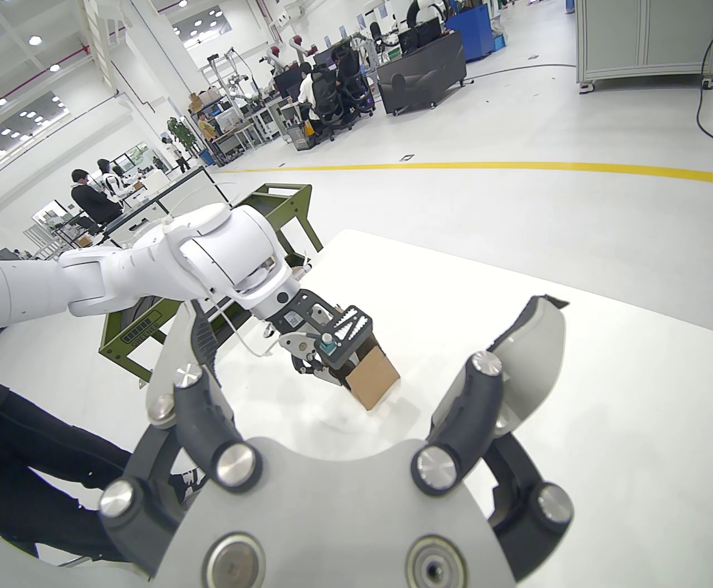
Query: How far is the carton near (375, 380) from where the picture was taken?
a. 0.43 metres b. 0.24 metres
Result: a
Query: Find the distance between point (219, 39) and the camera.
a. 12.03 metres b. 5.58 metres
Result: b
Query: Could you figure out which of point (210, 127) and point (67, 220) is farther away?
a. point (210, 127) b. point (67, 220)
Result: a
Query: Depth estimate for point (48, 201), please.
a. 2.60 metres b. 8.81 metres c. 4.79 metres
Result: c
